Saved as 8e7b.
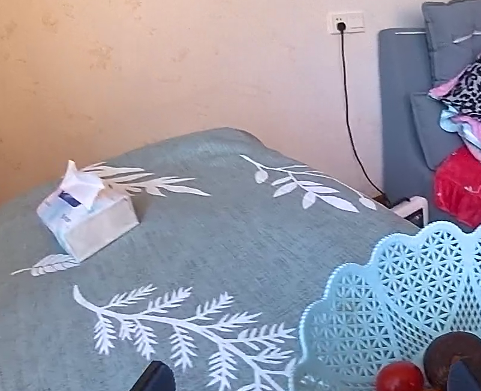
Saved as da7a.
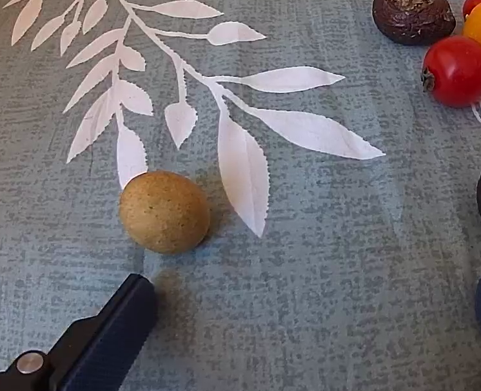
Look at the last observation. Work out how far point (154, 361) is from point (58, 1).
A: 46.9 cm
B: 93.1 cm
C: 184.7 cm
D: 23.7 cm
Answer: D
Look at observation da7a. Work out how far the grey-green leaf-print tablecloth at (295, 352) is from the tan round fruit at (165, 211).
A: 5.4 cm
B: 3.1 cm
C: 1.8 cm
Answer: A
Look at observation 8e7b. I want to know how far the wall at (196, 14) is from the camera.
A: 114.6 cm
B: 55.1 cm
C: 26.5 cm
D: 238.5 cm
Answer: A
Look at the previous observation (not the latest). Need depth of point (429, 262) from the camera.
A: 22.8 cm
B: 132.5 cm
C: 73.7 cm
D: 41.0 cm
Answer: A
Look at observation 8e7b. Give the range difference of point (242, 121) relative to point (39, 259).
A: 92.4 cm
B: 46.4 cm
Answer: A
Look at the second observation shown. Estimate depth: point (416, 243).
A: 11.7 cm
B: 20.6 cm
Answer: A
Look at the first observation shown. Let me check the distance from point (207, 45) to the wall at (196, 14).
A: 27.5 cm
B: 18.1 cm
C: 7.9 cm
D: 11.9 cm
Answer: D
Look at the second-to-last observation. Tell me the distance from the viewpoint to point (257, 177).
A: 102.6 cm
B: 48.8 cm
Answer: B
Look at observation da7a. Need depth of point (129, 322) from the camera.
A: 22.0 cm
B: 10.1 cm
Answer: B
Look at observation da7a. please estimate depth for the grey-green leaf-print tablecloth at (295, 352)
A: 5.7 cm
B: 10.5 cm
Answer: B
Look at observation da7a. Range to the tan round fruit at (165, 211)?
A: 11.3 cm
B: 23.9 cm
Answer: A
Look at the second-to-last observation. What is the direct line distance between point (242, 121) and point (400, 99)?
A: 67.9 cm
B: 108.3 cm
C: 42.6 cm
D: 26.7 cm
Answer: A
